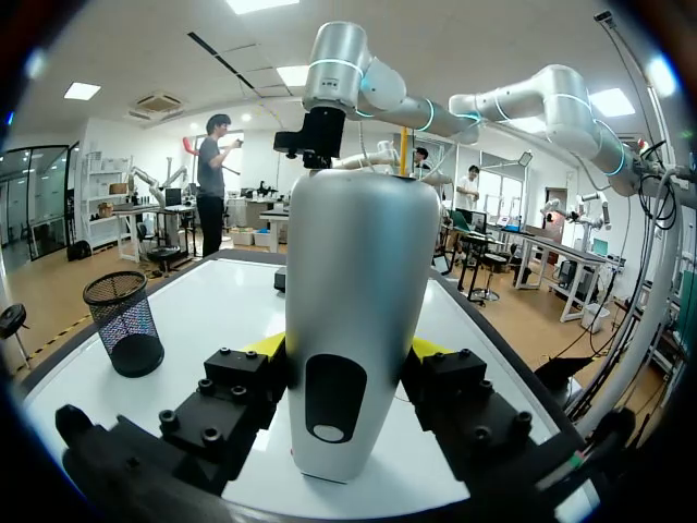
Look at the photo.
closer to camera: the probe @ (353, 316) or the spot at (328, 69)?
The nearer to the camera, of the probe @ (353, 316) and the spot at (328, 69), is the probe @ (353, 316).
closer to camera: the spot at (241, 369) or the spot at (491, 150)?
The nearer to the camera, of the spot at (241, 369) and the spot at (491, 150), is the spot at (241, 369).
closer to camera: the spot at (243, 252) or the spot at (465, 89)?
The nearer to the camera, of the spot at (243, 252) and the spot at (465, 89), is the spot at (243, 252).
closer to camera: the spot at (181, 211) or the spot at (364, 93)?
The nearer to the camera, of the spot at (181, 211) and the spot at (364, 93), is the spot at (364, 93).
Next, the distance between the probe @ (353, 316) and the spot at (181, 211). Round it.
Measured in 3D, the distance from the probe @ (353, 316) to the spot at (181, 211) is 277 cm.
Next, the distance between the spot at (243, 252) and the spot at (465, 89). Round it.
Measured in 3D, the distance from the spot at (243, 252) to the spot at (465, 89) is 343 cm.
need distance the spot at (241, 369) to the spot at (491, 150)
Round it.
The vector from the spot at (241, 369) to the spot at (491, 150) has a length of 617 cm.
